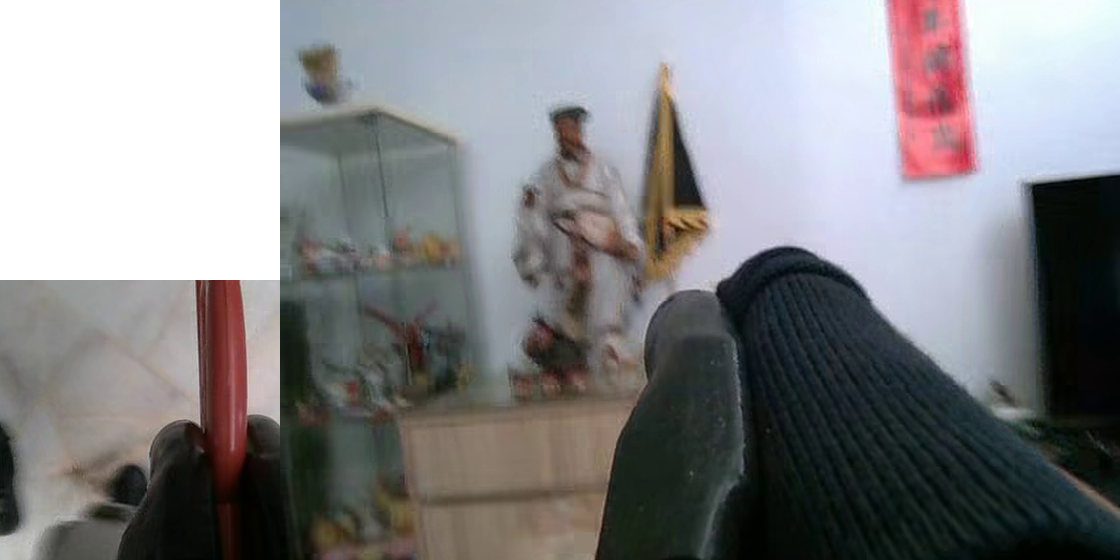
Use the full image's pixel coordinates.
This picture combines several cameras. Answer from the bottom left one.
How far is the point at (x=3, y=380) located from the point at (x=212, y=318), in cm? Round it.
62 centimetres.
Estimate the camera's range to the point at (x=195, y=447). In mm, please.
75 millimetres.
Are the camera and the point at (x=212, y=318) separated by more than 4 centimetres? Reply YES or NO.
YES.
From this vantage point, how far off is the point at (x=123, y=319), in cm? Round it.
62 centimetres.
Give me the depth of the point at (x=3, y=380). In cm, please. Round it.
64 centimetres.
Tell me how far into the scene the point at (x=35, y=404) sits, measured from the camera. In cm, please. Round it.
64 centimetres.
